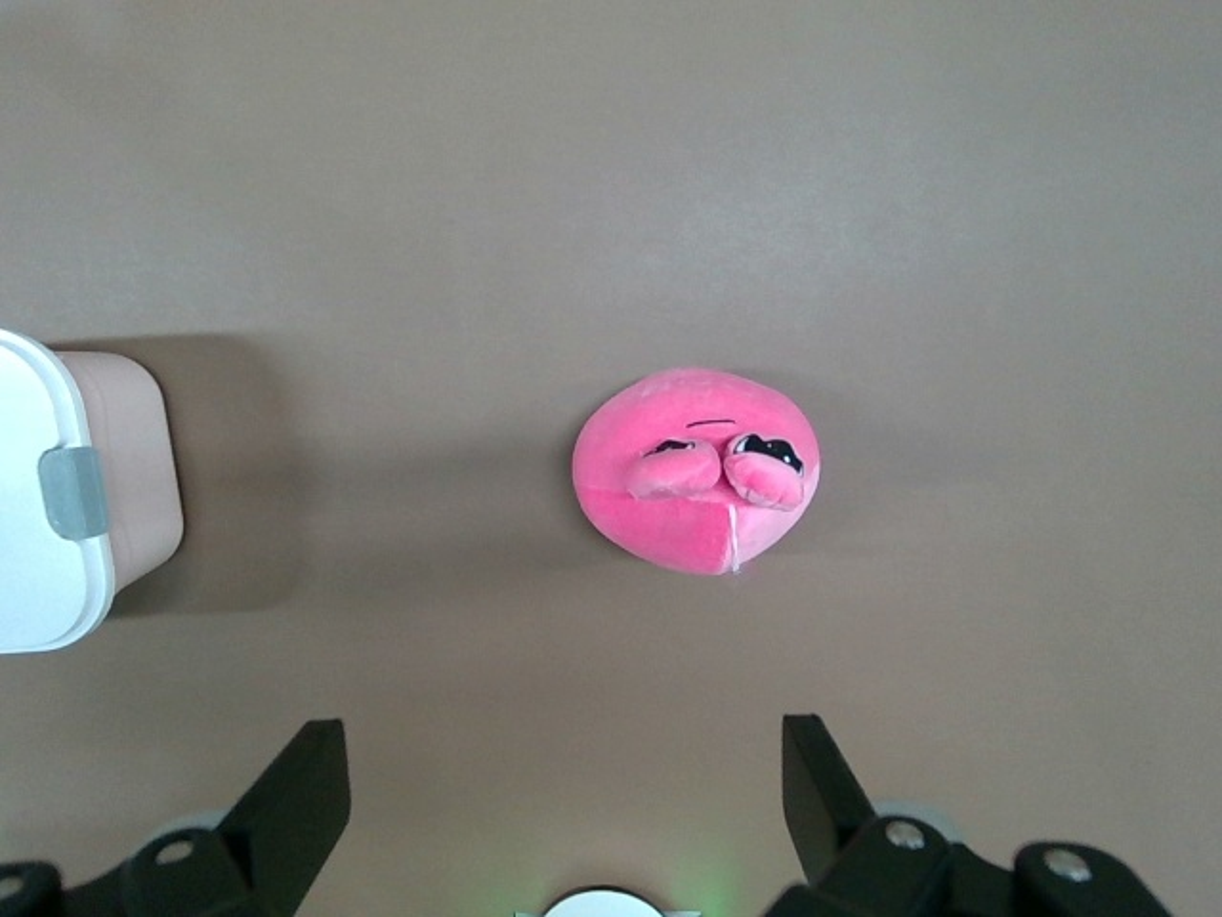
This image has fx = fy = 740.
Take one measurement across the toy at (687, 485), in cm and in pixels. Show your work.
True span ≈ 14.9 cm
Endpoints: (657, 562), (732, 374)
Span in pixels = sqrt((732 - 657)^2 + (562 - 374)^2) = 202 px
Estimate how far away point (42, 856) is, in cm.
75.7
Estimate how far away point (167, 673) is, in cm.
71.1
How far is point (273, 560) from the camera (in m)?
0.682
